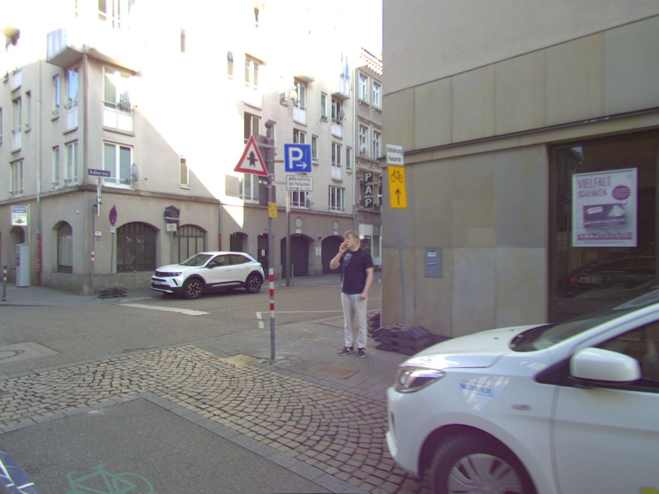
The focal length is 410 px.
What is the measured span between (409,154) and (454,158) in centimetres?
72

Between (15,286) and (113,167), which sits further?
(15,286)

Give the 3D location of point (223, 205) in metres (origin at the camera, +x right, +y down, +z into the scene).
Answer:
(-4.74, -1.80, 18.14)

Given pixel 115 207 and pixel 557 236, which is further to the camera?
pixel 115 207

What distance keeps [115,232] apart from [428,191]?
11234 millimetres

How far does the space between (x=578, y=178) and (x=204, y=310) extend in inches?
343

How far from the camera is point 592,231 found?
196 inches

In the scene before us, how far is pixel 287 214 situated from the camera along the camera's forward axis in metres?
18.4

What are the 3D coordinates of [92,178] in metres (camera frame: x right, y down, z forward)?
(-8.13, -2.29, 13.85)

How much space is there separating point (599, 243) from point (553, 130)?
1442mm

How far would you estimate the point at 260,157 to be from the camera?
5.55m

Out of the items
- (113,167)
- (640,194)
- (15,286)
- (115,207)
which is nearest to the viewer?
(640,194)

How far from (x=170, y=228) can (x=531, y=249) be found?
13693 mm

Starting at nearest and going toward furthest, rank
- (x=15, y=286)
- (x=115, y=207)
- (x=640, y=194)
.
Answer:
(x=640, y=194), (x=115, y=207), (x=15, y=286)

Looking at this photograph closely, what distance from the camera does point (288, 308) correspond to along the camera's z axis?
1128 centimetres

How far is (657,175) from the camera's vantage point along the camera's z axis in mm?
4558

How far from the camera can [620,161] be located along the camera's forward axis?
4.83 metres

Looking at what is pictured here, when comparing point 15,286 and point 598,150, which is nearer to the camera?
point 598,150

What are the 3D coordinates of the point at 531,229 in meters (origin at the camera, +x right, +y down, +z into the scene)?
(2.56, -0.22, 5.29)

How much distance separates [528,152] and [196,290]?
11065 millimetres

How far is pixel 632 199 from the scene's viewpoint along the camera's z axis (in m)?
4.74

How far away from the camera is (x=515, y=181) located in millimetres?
5406

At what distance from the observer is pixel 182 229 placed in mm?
16737
